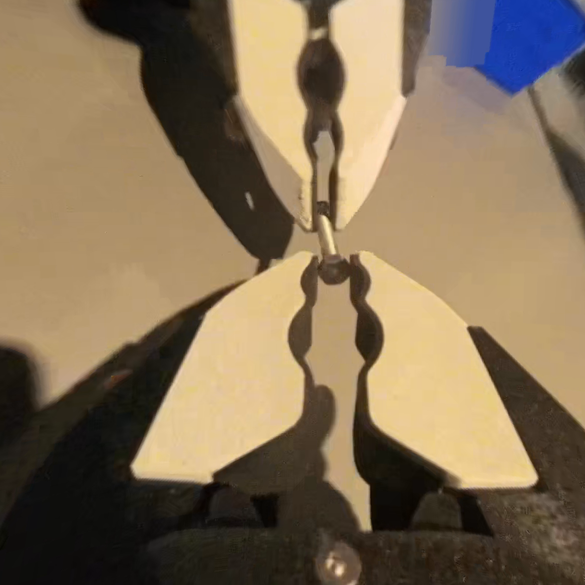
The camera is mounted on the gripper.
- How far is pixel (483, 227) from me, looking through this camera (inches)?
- 12.3 inches.
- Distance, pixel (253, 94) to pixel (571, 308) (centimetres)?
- 33.1 centimetres.
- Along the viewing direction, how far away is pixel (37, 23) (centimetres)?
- 19.3 centimetres.
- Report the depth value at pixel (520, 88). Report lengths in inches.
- 19.0 inches.
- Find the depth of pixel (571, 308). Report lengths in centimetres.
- 33.0 centimetres.
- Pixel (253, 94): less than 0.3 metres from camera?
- Yep.
